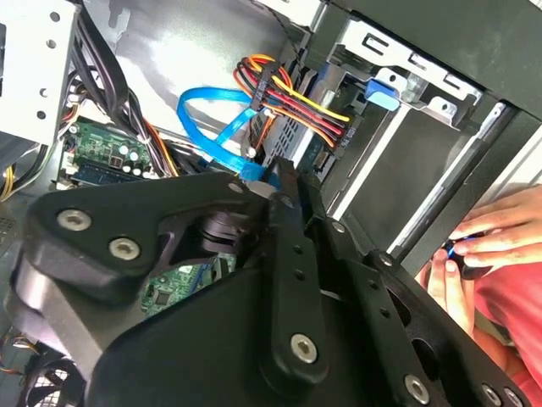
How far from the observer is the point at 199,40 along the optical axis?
0.926 feet

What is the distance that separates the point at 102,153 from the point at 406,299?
11.24 inches

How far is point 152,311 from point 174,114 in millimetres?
241

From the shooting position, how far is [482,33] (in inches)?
5.69

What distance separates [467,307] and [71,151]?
511mm

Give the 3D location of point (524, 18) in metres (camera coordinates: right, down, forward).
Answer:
(0.110, -0.079, 0.144)

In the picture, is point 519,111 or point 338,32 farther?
point 519,111

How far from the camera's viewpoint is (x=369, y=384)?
6.9 centimetres

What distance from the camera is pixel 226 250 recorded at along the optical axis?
109mm

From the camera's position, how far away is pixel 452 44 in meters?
0.14

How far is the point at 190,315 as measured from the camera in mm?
67

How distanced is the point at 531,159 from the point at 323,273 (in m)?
0.43

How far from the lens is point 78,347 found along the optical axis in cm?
6.3

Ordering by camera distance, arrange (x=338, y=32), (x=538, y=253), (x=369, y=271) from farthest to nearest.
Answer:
1. (x=538, y=253)
2. (x=338, y=32)
3. (x=369, y=271)

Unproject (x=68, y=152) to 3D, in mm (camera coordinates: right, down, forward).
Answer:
(-179, -44, 296)

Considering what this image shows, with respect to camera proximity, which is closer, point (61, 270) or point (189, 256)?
point (61, 270)

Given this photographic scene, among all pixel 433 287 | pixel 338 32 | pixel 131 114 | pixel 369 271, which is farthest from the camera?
pixel 433 287

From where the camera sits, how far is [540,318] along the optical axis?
563 mm

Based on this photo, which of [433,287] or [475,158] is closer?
[475,158]

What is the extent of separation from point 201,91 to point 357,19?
90mm

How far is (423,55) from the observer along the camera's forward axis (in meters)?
0.15

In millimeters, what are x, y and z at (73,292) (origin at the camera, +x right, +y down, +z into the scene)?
(-38, 18, 65)
